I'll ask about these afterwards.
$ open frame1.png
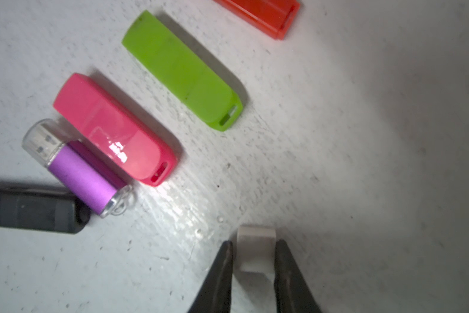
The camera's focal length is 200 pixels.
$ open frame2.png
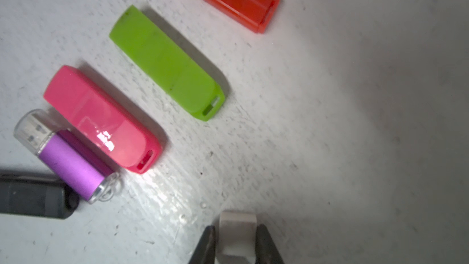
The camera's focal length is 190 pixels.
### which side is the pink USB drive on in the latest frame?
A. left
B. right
A

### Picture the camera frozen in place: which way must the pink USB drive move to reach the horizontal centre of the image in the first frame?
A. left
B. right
B

